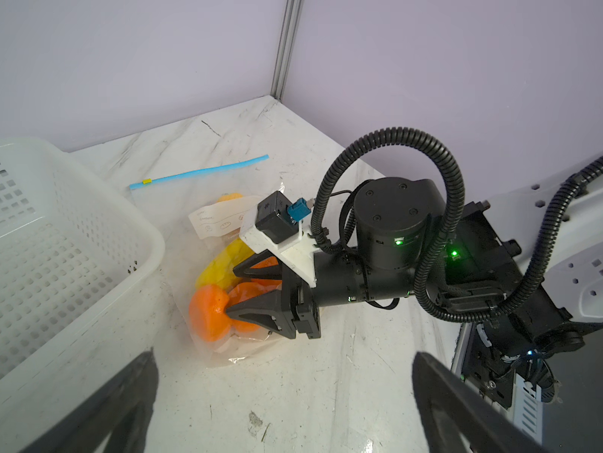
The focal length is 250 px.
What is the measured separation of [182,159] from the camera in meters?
0.51

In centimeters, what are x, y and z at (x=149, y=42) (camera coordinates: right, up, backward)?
(-29.2, 33.0, -46.8)

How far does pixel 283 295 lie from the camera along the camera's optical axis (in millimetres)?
256

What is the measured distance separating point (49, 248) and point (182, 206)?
0.18 m

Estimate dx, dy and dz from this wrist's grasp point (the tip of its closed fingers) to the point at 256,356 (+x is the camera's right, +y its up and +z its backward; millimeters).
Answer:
(-54, -111, -241)

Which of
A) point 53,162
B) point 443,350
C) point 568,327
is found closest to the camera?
point 53,162

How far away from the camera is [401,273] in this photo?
25.0 cm

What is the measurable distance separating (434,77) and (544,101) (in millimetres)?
206

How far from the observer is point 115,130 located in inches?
19.99

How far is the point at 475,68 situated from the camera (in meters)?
0.55

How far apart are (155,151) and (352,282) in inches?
18.44

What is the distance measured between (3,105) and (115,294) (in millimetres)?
381

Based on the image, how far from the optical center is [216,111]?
2.151 ft

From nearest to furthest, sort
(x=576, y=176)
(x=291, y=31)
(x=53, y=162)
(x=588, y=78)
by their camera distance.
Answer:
(x=576, y=176) → (x=53, y=162) → (x=588, y=78) → (x=291, y=31)

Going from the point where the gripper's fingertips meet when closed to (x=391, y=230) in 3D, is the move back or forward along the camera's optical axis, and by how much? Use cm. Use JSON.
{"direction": "forward", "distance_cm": 10.8}

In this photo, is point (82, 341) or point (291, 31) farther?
point (291, 31)

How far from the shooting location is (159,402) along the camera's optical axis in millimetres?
275

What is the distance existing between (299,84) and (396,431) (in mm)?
810

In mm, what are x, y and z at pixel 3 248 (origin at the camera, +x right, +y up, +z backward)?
(-391, -27, -310)

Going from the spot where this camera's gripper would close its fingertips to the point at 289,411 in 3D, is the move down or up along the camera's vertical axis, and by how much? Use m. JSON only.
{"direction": "down", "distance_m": 0.159}

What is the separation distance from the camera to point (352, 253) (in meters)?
0.27

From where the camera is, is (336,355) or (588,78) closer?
(336,355)

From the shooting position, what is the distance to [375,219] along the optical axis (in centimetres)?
21.2

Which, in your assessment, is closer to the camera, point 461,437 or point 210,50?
point 461,437

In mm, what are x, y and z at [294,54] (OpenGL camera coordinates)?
(-23, 483, -757)

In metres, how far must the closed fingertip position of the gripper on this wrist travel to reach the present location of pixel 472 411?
0.06

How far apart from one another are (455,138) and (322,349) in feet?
1.81
